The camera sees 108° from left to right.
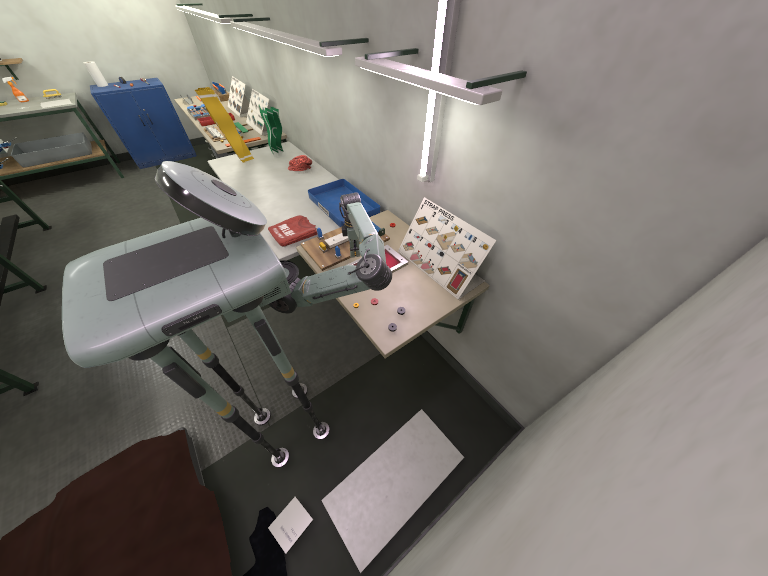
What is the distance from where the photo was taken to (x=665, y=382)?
1.255 feet

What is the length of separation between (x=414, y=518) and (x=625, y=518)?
5.053 ft

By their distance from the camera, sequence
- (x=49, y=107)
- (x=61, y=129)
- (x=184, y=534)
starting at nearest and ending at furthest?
(x=184, y=534) → (x=49, y=107) → (x=61, y=129)

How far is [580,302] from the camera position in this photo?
3.286ft

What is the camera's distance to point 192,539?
1257 millimetres

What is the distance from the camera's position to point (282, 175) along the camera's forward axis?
7.055ft

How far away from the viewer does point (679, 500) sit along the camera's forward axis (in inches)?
7.30

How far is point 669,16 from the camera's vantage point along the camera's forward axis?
22.66 inches

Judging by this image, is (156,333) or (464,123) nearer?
(156,333)

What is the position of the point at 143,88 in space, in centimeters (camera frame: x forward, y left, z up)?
(348.3, 299.2, 248.2)

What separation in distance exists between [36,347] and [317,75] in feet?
9.041

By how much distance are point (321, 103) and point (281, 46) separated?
55.6cm

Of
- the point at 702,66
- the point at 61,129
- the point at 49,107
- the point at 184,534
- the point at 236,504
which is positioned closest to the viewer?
the point at 702,66

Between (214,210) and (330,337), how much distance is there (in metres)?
1.602

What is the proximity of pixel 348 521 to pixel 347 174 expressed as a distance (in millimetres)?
2047

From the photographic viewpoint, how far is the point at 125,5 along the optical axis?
331.3 centimetres

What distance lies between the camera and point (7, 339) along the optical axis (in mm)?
2074

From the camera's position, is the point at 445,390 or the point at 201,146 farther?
the point at 201,146

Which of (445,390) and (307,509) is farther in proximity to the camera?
(445,390)

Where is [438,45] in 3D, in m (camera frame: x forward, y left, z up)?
(0.947, -0.184, 0.821)

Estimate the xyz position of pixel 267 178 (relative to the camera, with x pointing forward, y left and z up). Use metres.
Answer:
(2.116, 0.881, 0.828)

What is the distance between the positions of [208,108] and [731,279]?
8.740 feet

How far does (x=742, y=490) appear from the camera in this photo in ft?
0.505
